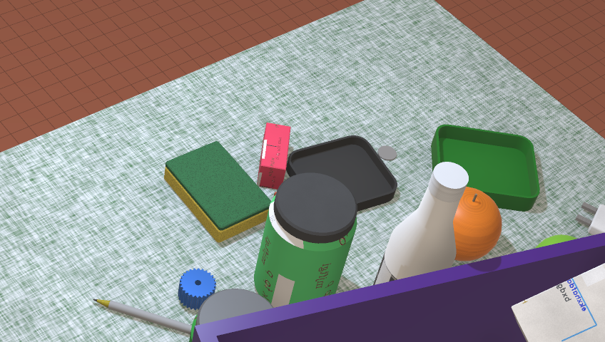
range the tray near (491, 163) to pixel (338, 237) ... 32.9 cm
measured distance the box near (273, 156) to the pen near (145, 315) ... 23.2 cm
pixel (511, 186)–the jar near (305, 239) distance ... 34.6 cm
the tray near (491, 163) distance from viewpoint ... 126.7 cm
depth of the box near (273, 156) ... 117.4 cm
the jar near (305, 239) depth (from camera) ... 99.5 cm
